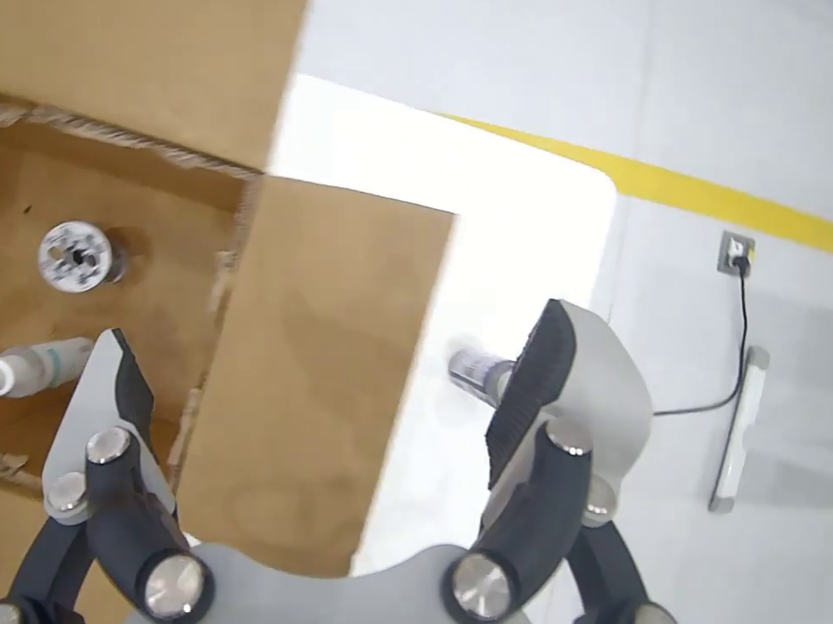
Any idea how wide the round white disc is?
About 2.4 inches
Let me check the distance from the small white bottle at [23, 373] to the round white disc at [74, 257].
About 3.9 inches
